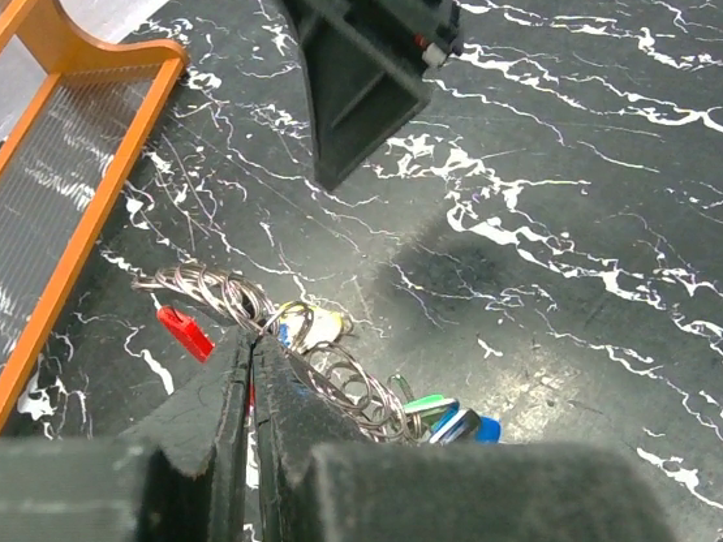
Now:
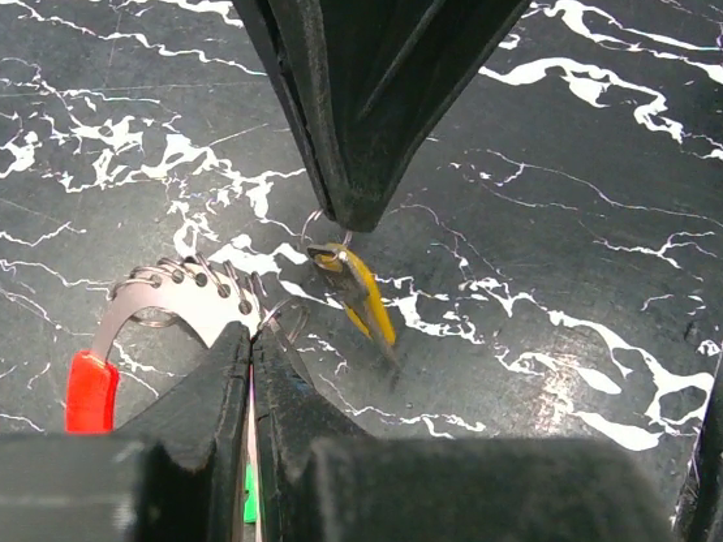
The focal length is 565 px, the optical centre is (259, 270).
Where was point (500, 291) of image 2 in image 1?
[687, 278]
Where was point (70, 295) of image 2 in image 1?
[374, 238]
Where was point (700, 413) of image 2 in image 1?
out of view
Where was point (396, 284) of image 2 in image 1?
[604, 263]
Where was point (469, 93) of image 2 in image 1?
[693, 140]
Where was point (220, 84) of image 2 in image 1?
[495, 118]
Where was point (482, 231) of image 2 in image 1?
[682, 237]
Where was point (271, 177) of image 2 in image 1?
[522, 184]
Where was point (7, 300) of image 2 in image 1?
[333, 236]
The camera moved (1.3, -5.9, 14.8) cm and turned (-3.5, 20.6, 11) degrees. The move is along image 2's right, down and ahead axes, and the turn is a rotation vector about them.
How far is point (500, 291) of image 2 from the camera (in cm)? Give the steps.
Same point in image 1: (687, 278)
Lens distortion: small
Without the rotation = (687, 278) rotated by (3.5, -20.6, -11) degrees = (421, 194)
Disparity in y = 194 - 291 = -97 px
Pixels from centre = 194 - 270 = -76 px
Depth = (focal length · move down - pixels from centre · move ahead) / disparity = (565 · (-5.9) - (-76) · 14.8) / (-97) = (-3333.5 - (-1124.8)) / (-97) = -2208.7 / (-97) = 22.8 cm
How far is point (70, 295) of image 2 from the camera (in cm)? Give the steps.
Same point in image 1: (374, 238)
Lens distortion: small
Without the rotation = (374, 238) rotated by (3.5, -20.6, -11) degrees = (158, 202)
Disparity in y = 202 - 295 = -93 px
Pixels from centre = 202 - 270 = -68 px
Depth = (focal length · move down - pixels from centre · move ahead) / disparity = (565 · (-5.9) - (-68) · 14.8) / (-93) = (-3333.5 - (-1006.4)) / (-93) = -2327.1 / (-93) = 25.0 cm
